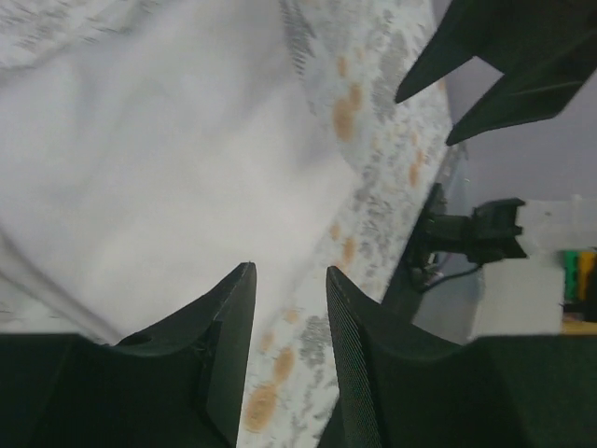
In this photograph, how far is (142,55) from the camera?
0.690 feet

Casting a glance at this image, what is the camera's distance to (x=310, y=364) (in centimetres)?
36.1

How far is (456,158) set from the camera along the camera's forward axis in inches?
30.03

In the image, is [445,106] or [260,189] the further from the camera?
[445,106]

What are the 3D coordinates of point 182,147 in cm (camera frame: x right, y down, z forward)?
(-7.0, -5.1, 23.5)

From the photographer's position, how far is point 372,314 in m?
0.09

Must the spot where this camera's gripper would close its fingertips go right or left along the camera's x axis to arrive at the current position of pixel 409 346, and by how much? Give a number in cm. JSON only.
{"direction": "right", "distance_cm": 2.4}

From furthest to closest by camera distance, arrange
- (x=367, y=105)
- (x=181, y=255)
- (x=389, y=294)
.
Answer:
(x=389, y=294) > (x=367, y=105) > (x=181, y=255)

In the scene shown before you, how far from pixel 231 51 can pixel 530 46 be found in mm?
188

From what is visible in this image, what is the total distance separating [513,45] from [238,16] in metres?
0.18

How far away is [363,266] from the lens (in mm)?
444

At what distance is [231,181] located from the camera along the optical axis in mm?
270

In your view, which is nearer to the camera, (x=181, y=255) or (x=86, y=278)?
(x=86, y=278)

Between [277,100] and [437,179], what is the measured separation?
45.2 cm

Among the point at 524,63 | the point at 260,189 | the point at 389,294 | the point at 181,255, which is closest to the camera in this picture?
the point at 524,63

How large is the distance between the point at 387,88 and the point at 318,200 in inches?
8.63

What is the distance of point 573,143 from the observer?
687mm

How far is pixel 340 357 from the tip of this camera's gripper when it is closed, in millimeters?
52

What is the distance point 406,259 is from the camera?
55.5 cm

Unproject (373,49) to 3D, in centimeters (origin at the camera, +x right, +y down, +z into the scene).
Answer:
(10.0, -21.7, 44.3)

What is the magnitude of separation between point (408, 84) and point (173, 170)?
0.513ft

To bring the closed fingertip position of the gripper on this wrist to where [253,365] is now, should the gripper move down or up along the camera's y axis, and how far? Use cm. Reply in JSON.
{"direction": "down", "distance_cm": 9.4}

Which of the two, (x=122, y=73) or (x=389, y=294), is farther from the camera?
(x=389, y=294)

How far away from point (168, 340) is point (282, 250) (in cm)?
24.6

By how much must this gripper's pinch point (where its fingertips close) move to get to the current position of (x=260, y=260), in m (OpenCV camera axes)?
(-0.023, 0.009, 0.148)

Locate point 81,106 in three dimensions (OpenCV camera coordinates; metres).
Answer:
(-0.108, -0.062, 0.186)

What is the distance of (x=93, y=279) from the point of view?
0.636ft
